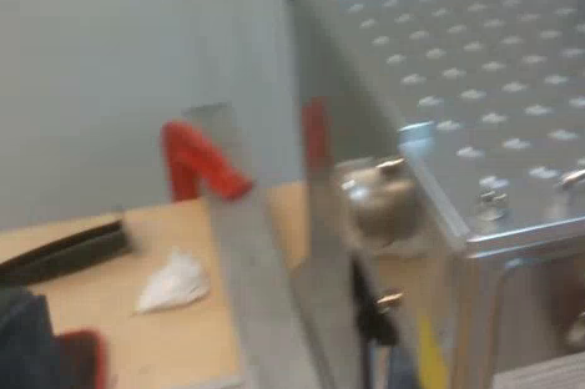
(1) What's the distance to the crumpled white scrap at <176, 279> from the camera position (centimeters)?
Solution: Depth: 61.7 centimeters.
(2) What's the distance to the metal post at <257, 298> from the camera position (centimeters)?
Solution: Depth: 56.7 centimeters.
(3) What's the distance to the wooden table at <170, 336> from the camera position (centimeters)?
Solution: Depth: 60.1 centimeters.
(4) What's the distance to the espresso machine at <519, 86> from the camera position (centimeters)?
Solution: Depth: 29.0 centimeters.
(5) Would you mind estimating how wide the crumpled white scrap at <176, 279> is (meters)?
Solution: Approximately 0.039 meters.
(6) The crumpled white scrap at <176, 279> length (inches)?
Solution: 2.2 inches end to end.
